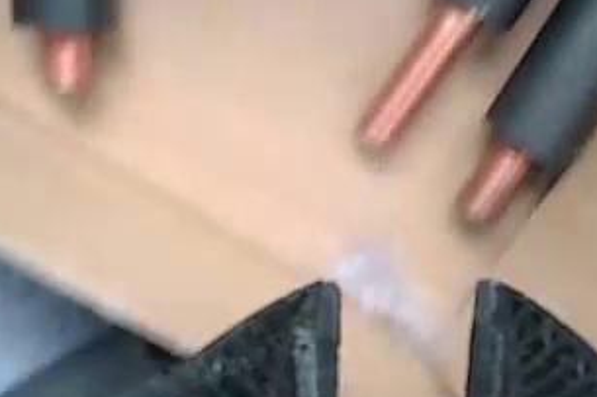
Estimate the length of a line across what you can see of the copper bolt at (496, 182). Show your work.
True span: about 1.7 cm
Edge pixels: (468, 222), (519, 150)
Span in pixels = sqrt((519 - 468)^2 + (222 - 150)^2) = 88 px
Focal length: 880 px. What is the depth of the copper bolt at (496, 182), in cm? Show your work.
Depth = focal length * true span / span in pixels = 880 * 1.7 / 88 = 17.0 cm
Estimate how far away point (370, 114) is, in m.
0.164
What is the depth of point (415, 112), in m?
0.163
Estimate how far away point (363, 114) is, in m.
0.171
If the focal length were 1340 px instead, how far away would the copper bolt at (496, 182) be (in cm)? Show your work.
Depth = focal length * true span / span in pixels = 1340 * 1.7 / 88 = 25.9 cm
